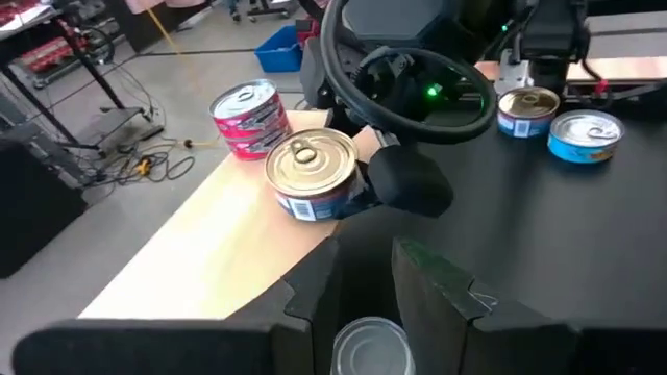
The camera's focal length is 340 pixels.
distance camera the can near (587, 133)
Round it. Reply in plain English. The range from the camera to the can near (587, 133) is 47 cm.
how wide the gold-lidded tin near (311, 160) is? Round it. Reply in plain English. To grasp the gold-lidded tin near (311, 160), the gripper must open about 8 cm.
I want to know how far the gold-lidded tin near (311, 160) is from the camera. Round it. Reply in plain English. Measured from the camera, the gold-lidded tin near (311, 160) is 31 cm away.
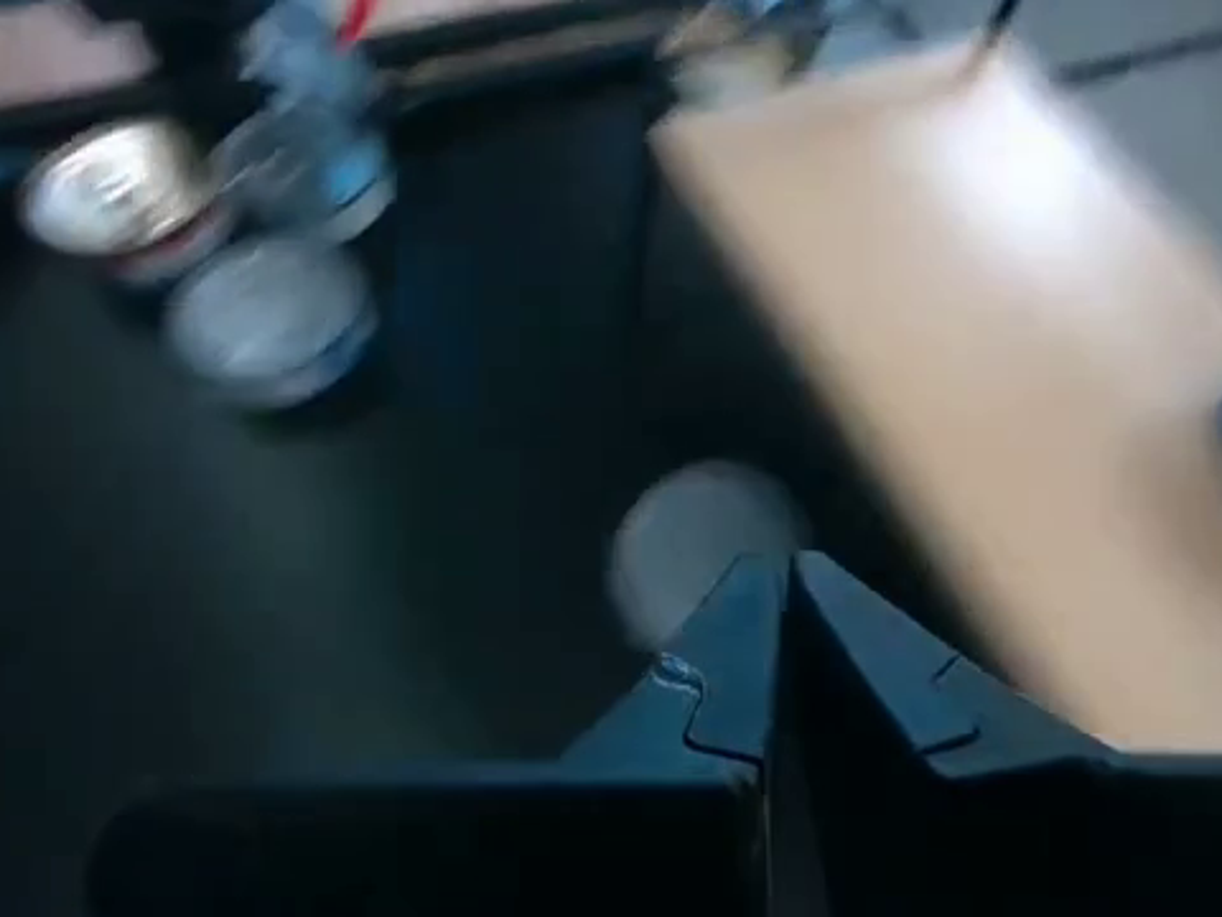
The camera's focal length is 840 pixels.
distance camera the silver-lidded can near (126, 207)
Round it. Reply in plain English. The range from the camera to the silver-lidded can near (126, 207) is 42 cm.
how wide the silver-lidded can near (126, 207) is? Round it. Reply in plain English. To grasp the silver-lidded can near (126, 207), the gripper must open about 8 cm.
I want to know how far the lid near (273, 301) is from the camera. Round it. Reply in plain English. Measured from the camera, the lid near (273, 301) is 43 cm away.
